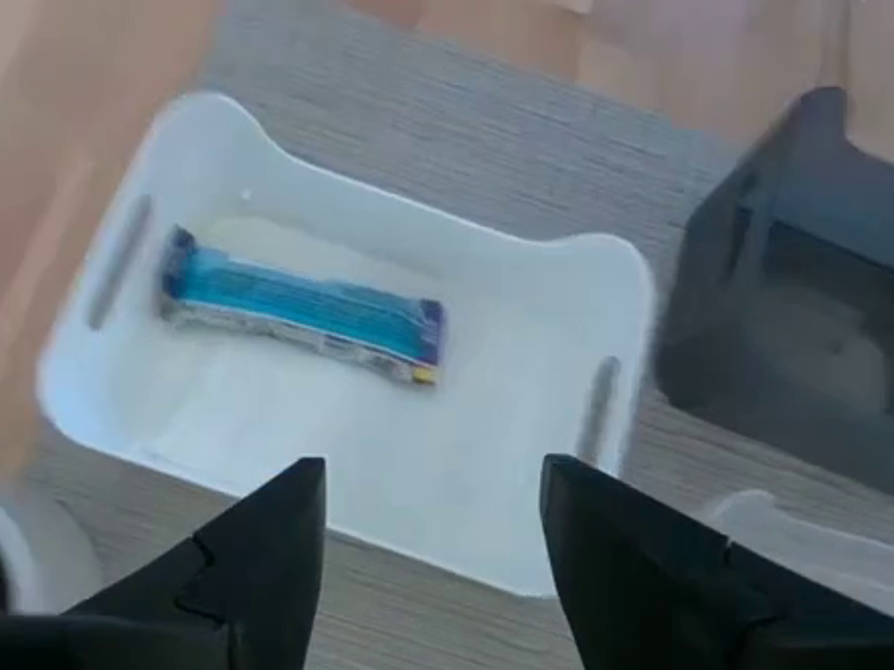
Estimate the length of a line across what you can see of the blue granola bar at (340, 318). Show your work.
True span ~ 12.9 cm
Endpoints: (163, 270), (440, 346)
Apparent span = sqrt((440 - 163)**2 + (346 - 270)**2) = 287 px
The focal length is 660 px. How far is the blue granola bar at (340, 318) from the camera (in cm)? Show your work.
Distance = focal length * true span / apparent span = 660 * 12.9 / 287 = 29.7 cm
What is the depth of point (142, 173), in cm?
23.9
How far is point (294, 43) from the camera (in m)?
0.351
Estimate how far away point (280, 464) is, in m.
0.290
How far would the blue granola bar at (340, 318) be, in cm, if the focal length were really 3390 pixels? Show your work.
Distance = focal length * true span / apparent span = 3390 * 12.9 / 287 = 152.4 cm
